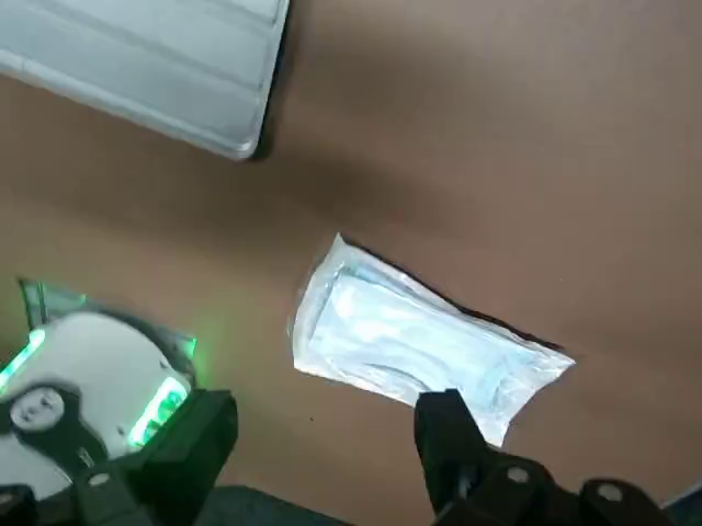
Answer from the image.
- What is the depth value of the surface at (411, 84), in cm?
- 28.8 cm
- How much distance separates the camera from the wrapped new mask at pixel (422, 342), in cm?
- 39.9 cm
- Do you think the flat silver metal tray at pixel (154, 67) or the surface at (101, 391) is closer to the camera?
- the flat silver metal tray at pixel (154, 67)
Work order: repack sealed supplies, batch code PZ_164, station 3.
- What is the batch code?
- The batch code is PZ_164.
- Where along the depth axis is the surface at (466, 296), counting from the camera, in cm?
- 38.2 cm
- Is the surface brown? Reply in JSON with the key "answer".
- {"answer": "yes"}
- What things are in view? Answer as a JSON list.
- ["wrapped face mask", "grey tray", "black gripper fingers", "white device with green lights", "brown surface"]
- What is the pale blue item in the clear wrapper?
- It looks like a disposable face mask.
